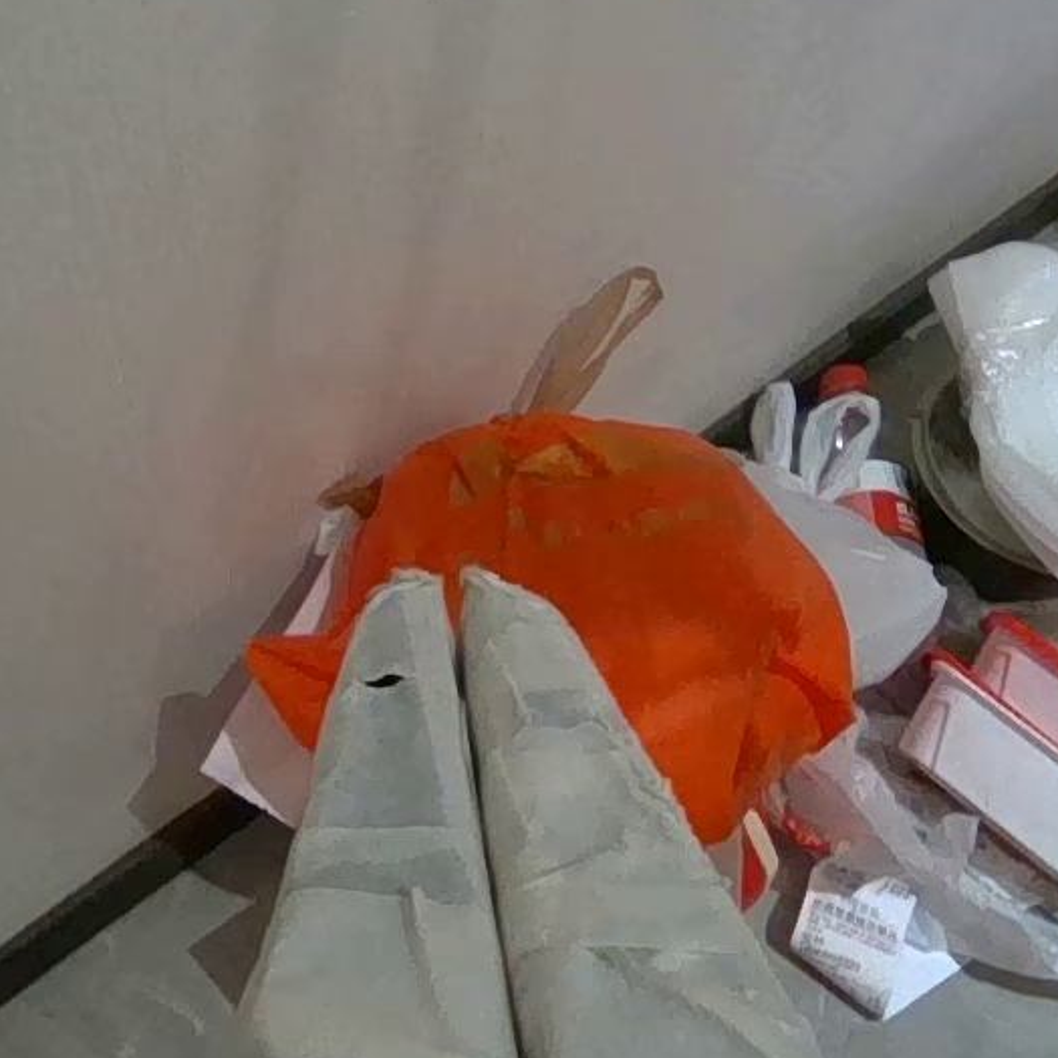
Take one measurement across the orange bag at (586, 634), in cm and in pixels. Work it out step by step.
Actual span ≈ 20.0 cm
Opposite edges: (424, 446), (740, 812)
Span in the image = √((740 - 424)² + (812 - 446)²) = 484 px
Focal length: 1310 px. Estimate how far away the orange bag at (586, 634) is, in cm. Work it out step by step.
Depth = focal length · actual span / span in the image = 1310 · 20.0 / 484 = 54.1 cm
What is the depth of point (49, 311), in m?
0.404
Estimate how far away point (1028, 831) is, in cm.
69.9
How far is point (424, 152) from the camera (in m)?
0.465
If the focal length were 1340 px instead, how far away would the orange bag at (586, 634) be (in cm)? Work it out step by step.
Depth = focal length · actual span / span in the image = 1340 · 20.0 / 484 = 55.4 cm
